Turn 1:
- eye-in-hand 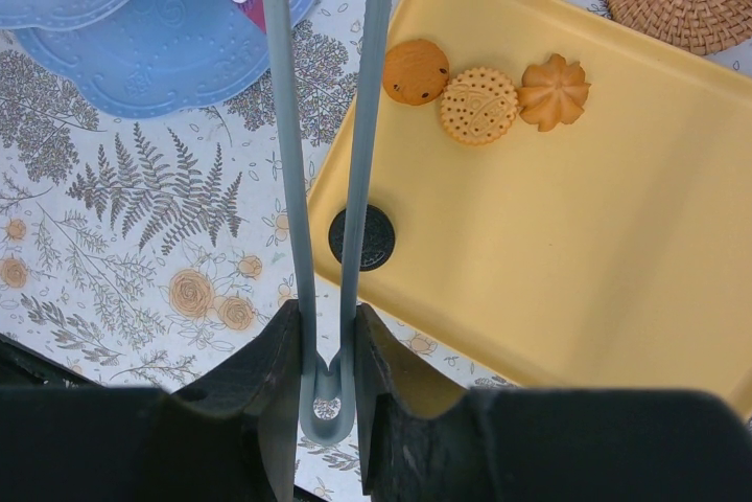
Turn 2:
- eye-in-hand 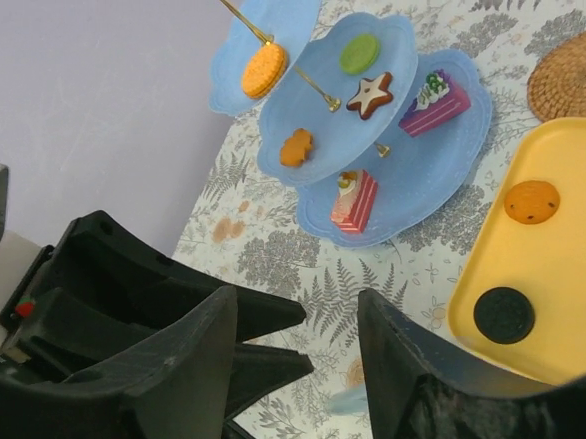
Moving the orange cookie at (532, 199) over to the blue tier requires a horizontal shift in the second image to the left.
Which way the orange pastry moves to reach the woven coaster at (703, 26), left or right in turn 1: right.
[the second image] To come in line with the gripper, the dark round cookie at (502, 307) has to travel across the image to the left.
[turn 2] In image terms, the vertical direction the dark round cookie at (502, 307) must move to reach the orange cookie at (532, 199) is up.
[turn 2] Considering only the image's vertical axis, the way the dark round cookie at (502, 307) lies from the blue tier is down.
